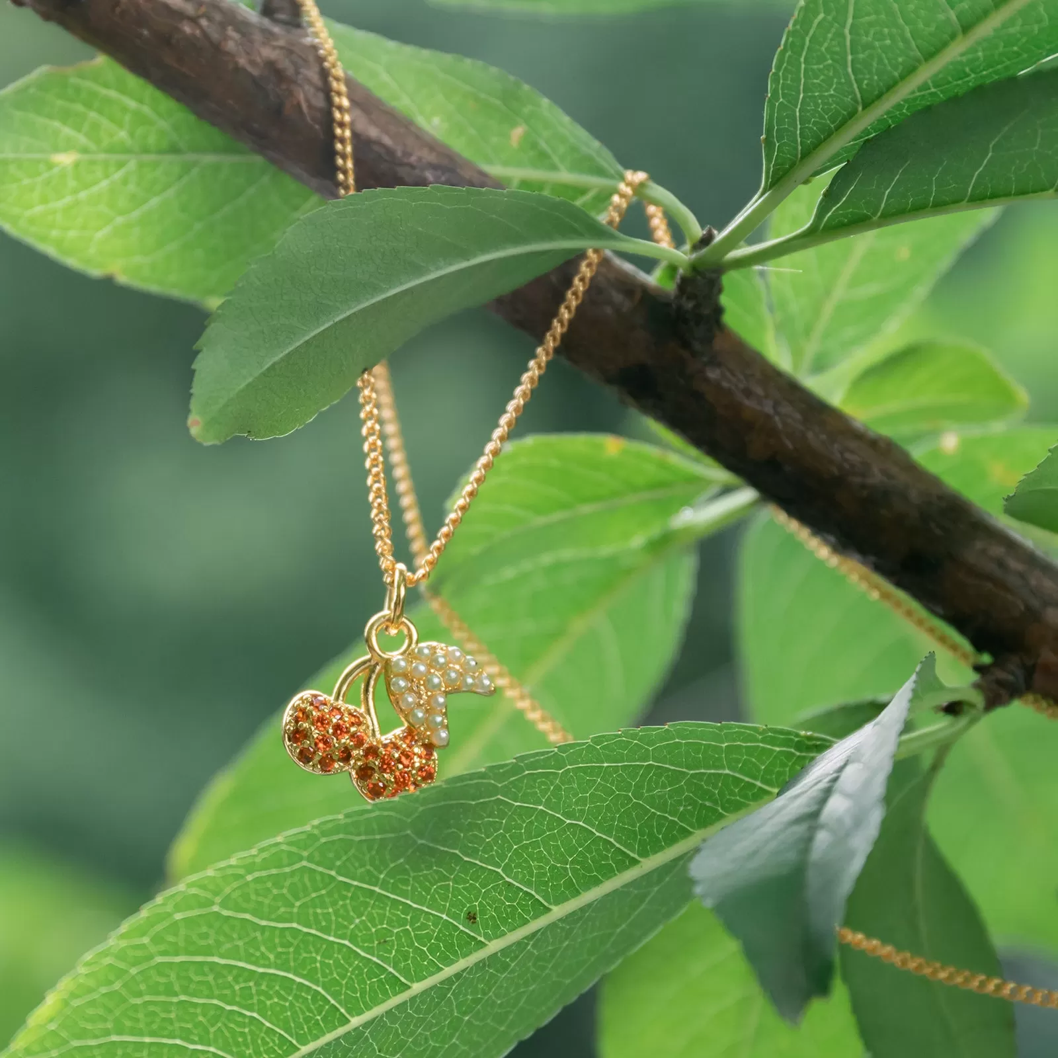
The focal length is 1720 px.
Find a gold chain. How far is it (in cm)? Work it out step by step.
Location: (504, 419)
Endpoints: (377, 550), (643, 174)
Size in the image = sqrt((643 - 377)^2 + (550 - 174)^2) = 461 px
Real size ≈ 3.6 cm
Distance = focal length * real size / size in the image = 1720 * 3.6 / 461 = 13.4 cm
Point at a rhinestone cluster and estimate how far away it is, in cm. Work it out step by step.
Location: (356, 747)
Endpoints: (284, 719), (434, 779)
Size in the image = sqrt((434 - 284)^2 + (779 - 719)^2) = 162 px
Real size ≈ 1.2 cm
Distance = focal length * real size / size in the image = 1720 * 1.2 / 162 = 12.7 cm
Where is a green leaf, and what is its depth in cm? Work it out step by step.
Location: (533, 629)
Endpoints: (174, 875), (707, 473)
Size in the image = sqrt((707 - 174)^2 + (875 - 473)^2) = 668 px
Real size ≈ 6.5 cm
Distance = focal length * real size / size in the image = 1720 * 6.5 / 668 = 16.7 cm
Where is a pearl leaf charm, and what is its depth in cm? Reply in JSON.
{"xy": [432, 687], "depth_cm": 12.9}
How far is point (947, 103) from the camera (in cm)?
11.3
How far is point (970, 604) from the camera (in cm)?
12.8
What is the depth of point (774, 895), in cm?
9.5
